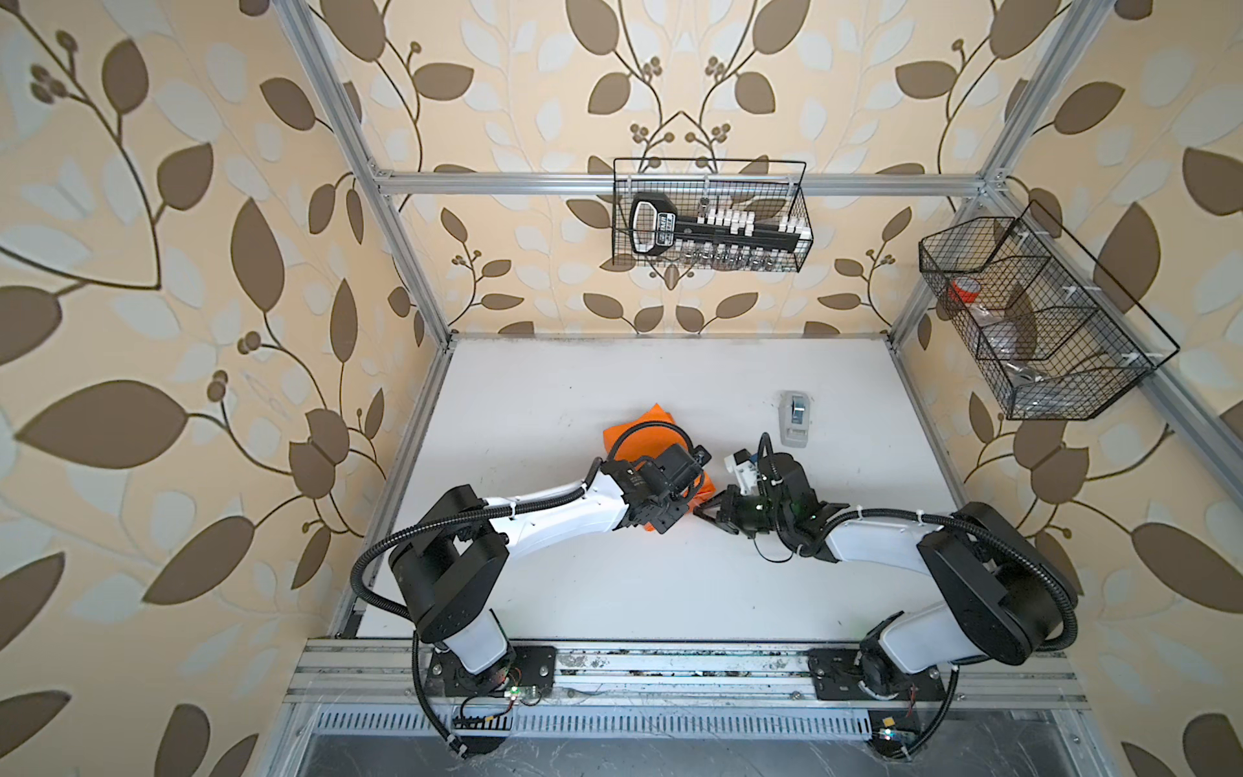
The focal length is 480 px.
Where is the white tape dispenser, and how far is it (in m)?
(794, 406), 1.023 m
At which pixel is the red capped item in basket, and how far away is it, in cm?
(964, 286), 88.6 cm
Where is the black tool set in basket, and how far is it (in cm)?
(654, 228), 86.1 cm
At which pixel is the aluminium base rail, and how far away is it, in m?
(349, 689), 0.742 m
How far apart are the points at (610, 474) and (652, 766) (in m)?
0.442
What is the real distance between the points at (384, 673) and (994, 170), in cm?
139.0
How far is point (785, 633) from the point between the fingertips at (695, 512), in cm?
24.4
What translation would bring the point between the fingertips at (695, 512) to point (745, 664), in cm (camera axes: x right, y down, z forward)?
6.7, 21.3, -11.5
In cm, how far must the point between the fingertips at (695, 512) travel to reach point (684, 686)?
27.4
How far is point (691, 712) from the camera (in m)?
0.723
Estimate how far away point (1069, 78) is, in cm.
77.0
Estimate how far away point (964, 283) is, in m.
0.882
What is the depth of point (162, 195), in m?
0.549
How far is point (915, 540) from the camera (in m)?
0.510
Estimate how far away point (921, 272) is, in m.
0.907
